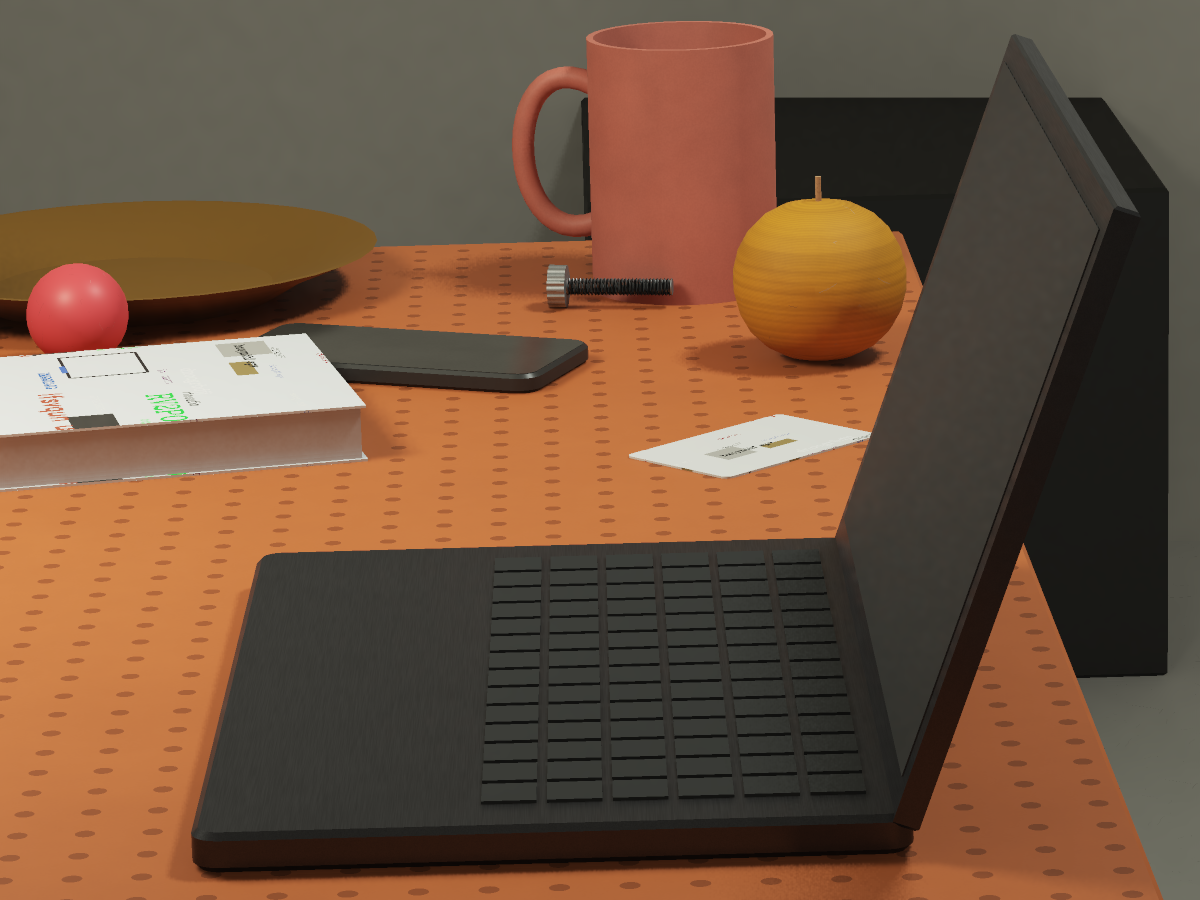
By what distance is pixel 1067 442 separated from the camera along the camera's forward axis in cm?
449.0

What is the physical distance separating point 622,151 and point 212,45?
308.2 cm

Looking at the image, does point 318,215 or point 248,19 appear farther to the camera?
point 248,19

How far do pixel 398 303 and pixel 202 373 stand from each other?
0.768 feet

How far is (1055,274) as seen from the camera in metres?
1.327

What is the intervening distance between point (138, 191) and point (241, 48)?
20.2 centimetres

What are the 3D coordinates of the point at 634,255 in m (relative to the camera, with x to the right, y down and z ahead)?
(0.015, -0.086, 2.034)

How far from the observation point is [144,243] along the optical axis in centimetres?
215.6

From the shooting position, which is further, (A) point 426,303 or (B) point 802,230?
(A) point 426,303

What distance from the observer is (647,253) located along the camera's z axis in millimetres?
2031

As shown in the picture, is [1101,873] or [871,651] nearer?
[1101,873]

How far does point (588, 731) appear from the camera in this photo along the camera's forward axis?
139.4 cm

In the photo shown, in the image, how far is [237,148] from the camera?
5085mm

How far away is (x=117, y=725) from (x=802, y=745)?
0.742 feet

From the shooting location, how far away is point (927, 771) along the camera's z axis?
1.310m

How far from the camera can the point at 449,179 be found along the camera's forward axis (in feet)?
16.594

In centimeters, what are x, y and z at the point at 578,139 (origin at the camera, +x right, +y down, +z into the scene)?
(-2.3, -33.7, 502.5)
